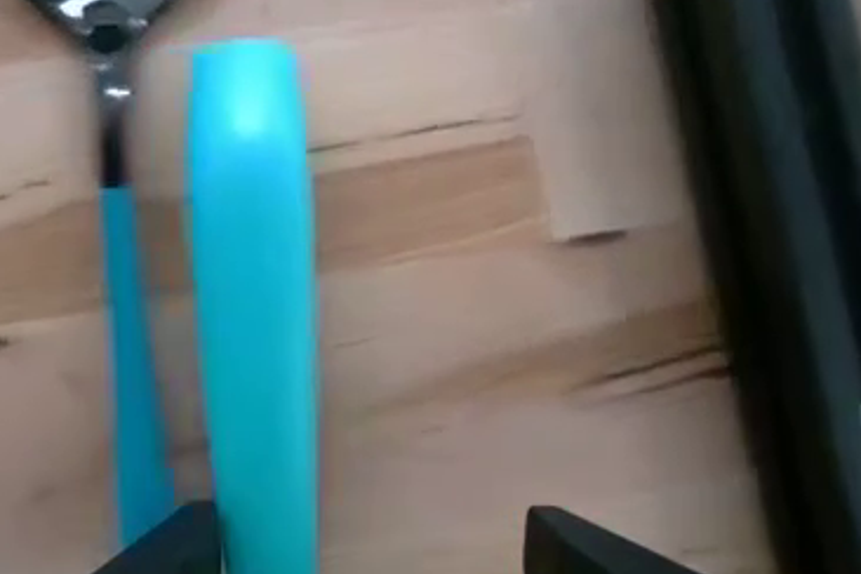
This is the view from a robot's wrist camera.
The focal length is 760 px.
the slimmer spoon @ (118,215) from gripper fingertips:
6.8 centimeters.
the broad teal-blue handle @ (257,488) side relative to gripper (left/right):
Left.
the broad teal-blue handle @ (257,488) up/down offset (gripper frame):
0.6 centimeters up.
